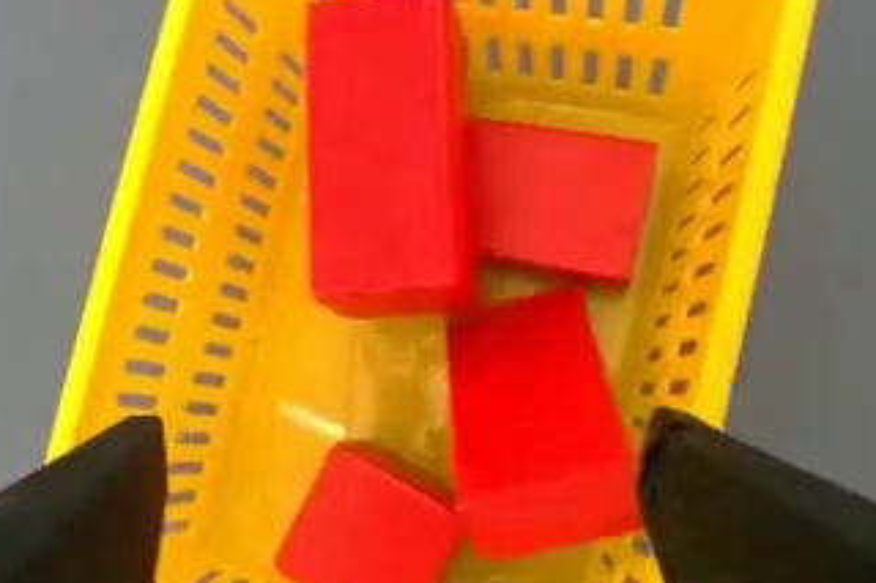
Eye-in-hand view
- After turning the image a quarter turn clockwise, would the red bar block near (543, 444) sit below or above the red rectangular solid block near (390, 184)?
= below
- For a person facing the camera, which one is on their left, the red rectangular solid block near (390, 184) or the red bar block near (543, 444)?
= the red bar block
- In a y-up frame laid over the photo, is the y component of the offset vector from the red bar block near (543, 444) toward the red rectangular solid block near (390, 184) negative or positive?
= positive
